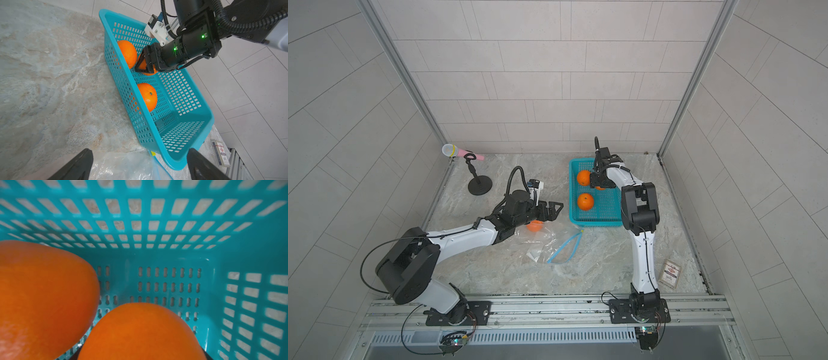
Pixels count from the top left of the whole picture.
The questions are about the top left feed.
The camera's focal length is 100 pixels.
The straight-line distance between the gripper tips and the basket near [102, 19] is 25.2 cm.
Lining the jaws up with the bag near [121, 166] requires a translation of 3.8 cm left and 13.2 cm down.
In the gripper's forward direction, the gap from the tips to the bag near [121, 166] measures 6.1 cm.
